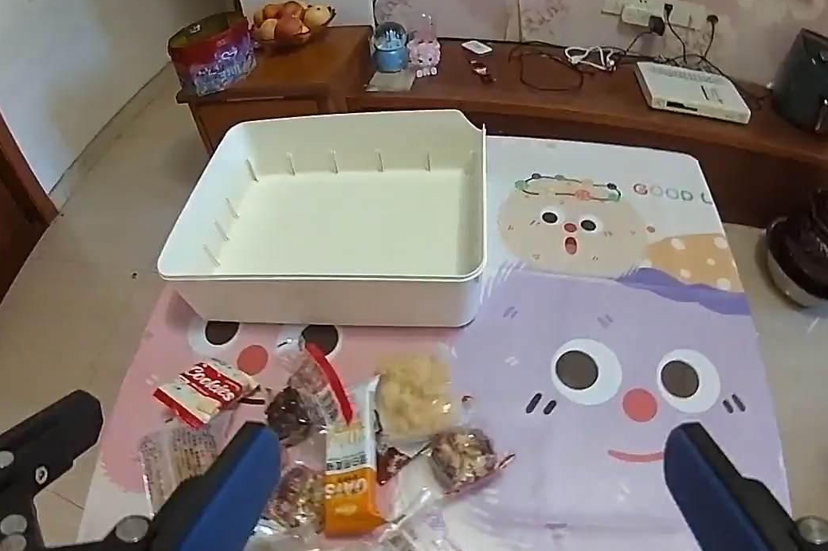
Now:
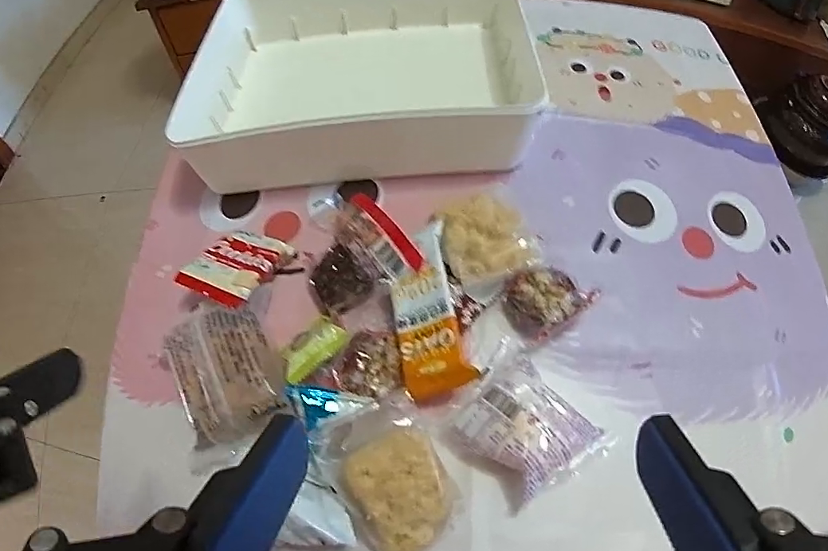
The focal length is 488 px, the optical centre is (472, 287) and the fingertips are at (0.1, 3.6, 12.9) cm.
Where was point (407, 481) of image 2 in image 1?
out of view
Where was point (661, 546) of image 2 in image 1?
out of view
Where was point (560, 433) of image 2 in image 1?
out of view
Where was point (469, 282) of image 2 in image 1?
[394, 437]
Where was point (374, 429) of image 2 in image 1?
out of view
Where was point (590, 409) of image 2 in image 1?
out of view
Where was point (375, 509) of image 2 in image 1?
out of view
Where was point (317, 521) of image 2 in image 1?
out of view
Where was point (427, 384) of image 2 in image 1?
[341, 522]
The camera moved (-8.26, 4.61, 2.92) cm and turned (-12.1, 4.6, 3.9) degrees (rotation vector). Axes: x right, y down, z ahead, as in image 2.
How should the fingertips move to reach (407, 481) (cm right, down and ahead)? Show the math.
Same point in image 1: out of view, so can't triangulate
Depth ≈ 26.8 cm
Right of the camera ≈ -3.8 cm
Down from the camera ≈ 11.4 cm
Offset = (right, down, depth) − fingertips = (-3.8, 11.4, 26.8) − (0.1, 3.6, 12.9) = (-3.9, 7.8, 13.9) cm
Would the fingertips close on that exact spot? no
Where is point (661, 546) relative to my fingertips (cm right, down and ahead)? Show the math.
Same point in image 1: out of view, so can't triangulate
Depth ≈ 29.5 cm
Right of the camera ≈ 13.5 cm
Down from the camera ≈ 18.6 cm
Offset = (right, down, depth) − fingertips = (13.5, 18.6, 29.5) − (0.1, 3.6, 12.9) = (13.4, 15.0, 16.6) cm
Would the fingertips close on that exact spot? no
